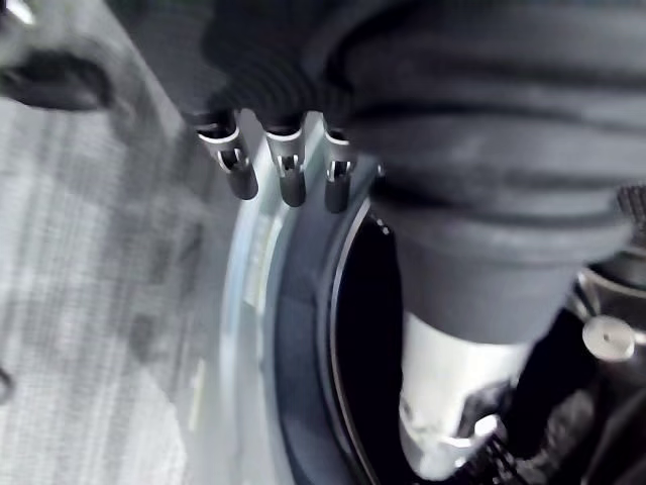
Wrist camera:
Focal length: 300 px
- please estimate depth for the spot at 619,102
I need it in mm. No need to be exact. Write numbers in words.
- sixty-seven millimetres
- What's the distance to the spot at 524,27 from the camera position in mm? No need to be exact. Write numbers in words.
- sixty-four millimetres
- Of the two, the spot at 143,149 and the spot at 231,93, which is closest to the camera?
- the spot at 231,93
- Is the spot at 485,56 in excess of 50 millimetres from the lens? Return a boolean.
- true
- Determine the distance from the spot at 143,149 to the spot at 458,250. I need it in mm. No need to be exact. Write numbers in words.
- five hundred twenty-eight millimetres
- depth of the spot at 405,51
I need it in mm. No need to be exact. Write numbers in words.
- seventy-six millimetres
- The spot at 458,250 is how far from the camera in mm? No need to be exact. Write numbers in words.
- ninety-six millimetres
